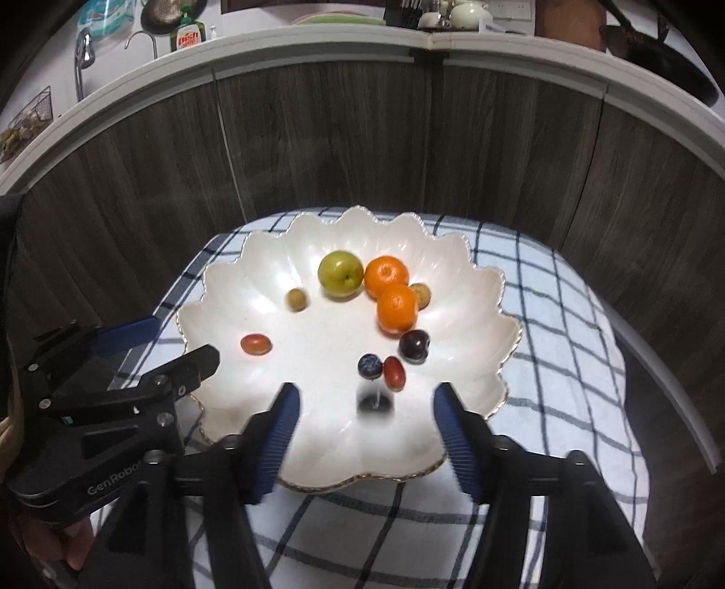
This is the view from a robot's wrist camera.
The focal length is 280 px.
the scalloped white plate at (480, 290) depth from viewpoint - 24.1 centimeters.
the blurred dark plum at (375, 401) distance from viewpoint - 21.9 centimeters.
depth to the spot at pixel (398, 277) - 27.2 centimeters.
the spot at pixel (585, 306) observed depth - 27.9 centimeters.
